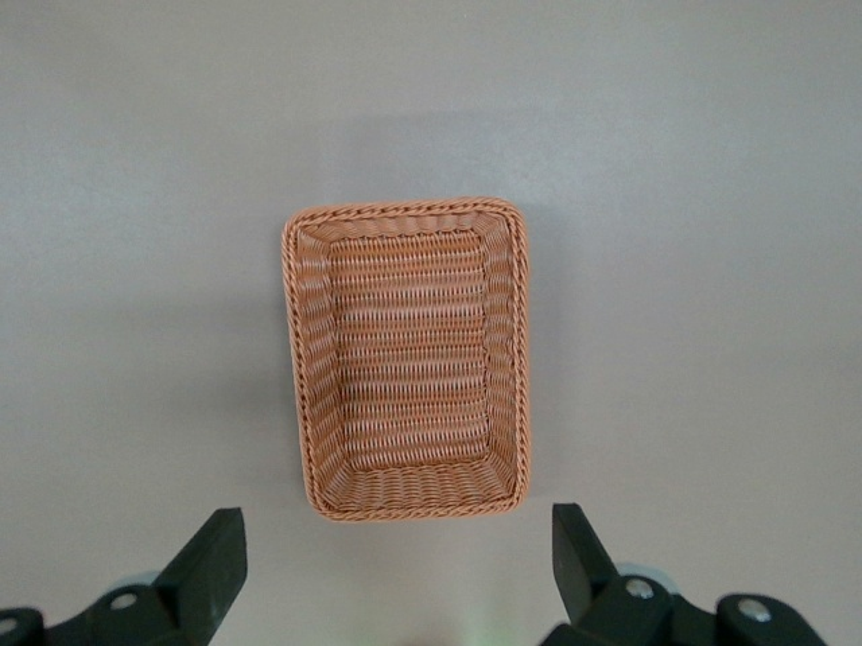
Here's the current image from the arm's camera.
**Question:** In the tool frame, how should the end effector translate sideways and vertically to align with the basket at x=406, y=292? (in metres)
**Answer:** left by 0.017m, up by 0.047m

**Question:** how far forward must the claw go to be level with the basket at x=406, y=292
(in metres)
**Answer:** 0.429m

